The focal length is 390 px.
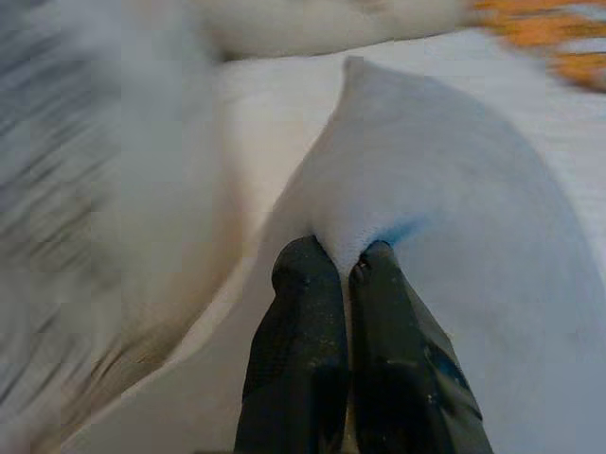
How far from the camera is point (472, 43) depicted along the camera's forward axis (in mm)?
906

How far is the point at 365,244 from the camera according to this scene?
0.284 ft

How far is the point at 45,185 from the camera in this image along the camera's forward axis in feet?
0.527

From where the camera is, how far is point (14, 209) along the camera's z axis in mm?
143

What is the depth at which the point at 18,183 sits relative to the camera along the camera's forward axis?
0.148 m

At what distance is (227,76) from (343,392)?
0.904 m

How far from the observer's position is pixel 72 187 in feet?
0.580

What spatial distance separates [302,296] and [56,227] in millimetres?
138

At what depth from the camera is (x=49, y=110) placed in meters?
0.180

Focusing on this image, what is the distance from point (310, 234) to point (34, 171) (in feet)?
0.433

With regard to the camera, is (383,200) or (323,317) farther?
(383,200)

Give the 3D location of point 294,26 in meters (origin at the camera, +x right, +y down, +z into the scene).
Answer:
(-0.030, -0.464, 0.882)

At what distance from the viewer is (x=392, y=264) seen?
0.266ft

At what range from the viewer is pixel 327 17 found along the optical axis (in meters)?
0.898

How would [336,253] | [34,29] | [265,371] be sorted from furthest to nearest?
[34,29] → [336,253] → [265,371]

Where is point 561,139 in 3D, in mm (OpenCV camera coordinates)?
(381, -134, 580)

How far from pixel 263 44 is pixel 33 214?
83.8 centimetres

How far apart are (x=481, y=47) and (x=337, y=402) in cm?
101.3

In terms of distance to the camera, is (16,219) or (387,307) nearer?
(387,307)

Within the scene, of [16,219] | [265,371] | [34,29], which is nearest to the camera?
[265,371]

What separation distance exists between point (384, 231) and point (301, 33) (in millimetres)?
910

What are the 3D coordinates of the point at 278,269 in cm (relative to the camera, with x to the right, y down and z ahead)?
(-0.6, 0.9, 8.2)

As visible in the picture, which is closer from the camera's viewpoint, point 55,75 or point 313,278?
point 313,278
